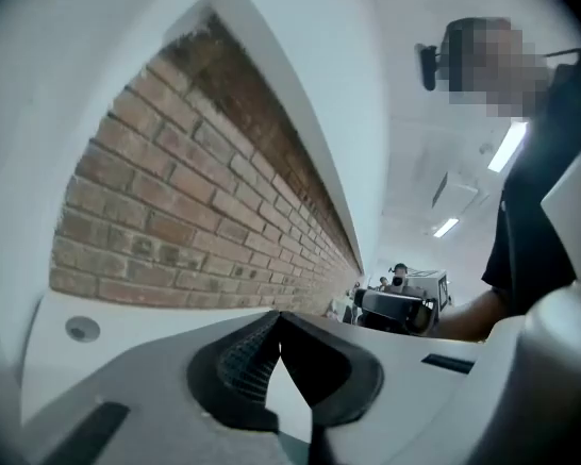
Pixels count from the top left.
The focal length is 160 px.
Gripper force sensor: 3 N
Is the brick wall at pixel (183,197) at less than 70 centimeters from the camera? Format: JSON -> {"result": true}
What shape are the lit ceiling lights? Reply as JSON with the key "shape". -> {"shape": "rectangular"}
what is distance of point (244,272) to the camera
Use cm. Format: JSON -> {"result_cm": 56.2}
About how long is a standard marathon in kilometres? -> About 42 km
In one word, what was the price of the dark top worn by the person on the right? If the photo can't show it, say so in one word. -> Unknown
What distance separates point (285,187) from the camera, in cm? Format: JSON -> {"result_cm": 62.8}
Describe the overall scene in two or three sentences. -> A wide-angle view shows an indoor room with a section of exposed brick set in a white wall and lights on the ceiling. A pale surface fills the foreground, with a pair of dark gripper fingers at the bottom. On the right stands a person in a dark top whose face is blurred out, with equipment further back.
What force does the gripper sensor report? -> 3 N
